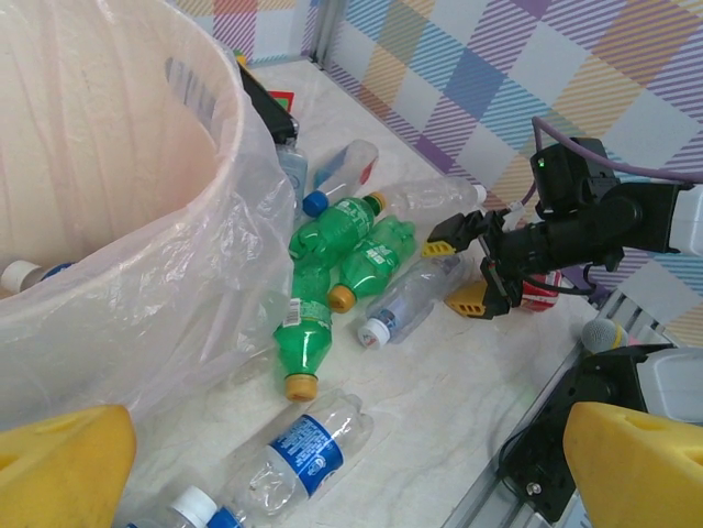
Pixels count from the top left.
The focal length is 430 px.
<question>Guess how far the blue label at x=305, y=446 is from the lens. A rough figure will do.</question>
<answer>354 mm.</answer>
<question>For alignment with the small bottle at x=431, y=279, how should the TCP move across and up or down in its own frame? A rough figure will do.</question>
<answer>Right by 105 mm; down by 176 mm.</answer>
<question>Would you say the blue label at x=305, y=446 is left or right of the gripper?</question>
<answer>Left.</answer>
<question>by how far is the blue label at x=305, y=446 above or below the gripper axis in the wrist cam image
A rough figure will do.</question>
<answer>Down by 216 mm.</answer>
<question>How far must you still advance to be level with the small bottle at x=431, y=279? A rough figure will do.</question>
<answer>400 mm.</answer>
